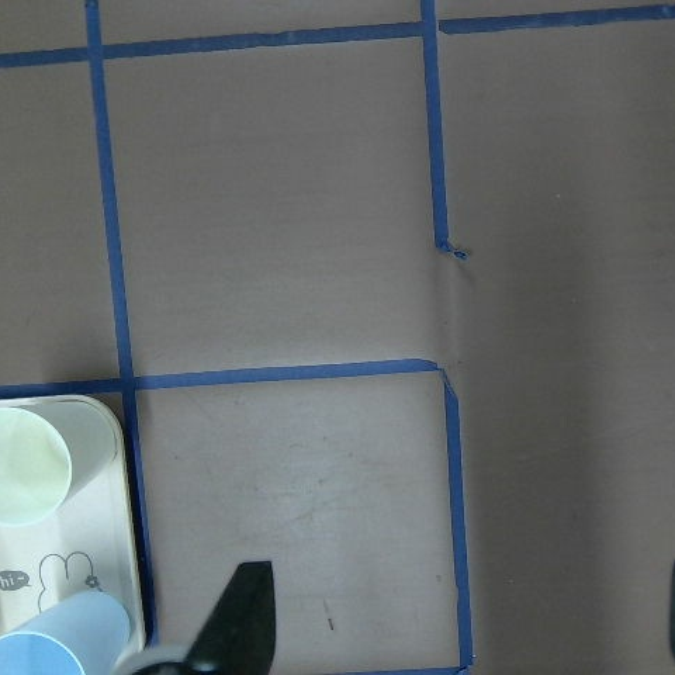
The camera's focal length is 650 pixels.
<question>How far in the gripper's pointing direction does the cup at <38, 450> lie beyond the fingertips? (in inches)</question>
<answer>12.6 inches along the approach axis.</answer>
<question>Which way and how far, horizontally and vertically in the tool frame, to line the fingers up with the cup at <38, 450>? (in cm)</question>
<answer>The gripper should go 30.7 centimetres to the left and 6.2 centimetres down.</answer>
